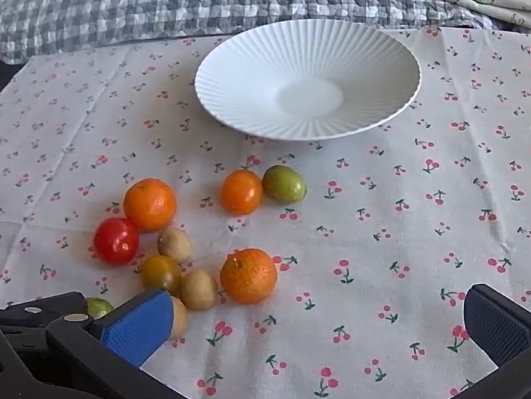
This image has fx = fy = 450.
Viewed from the camera, which direction does the red tomato @ 117,237 move if it trades places with the tangerine @ 247,277: left or right? Answer: Right.
If the robot grabbed at the view's centre and missed the red tomato @ 117,237, on which side of the red tomato @ 117,237 did that attempt land, right or left? Answer: Right.
Suppose the cherry-print cloth @ 523,177 gets nudged to the right in the picture; would it end up more centred? Answer: No.
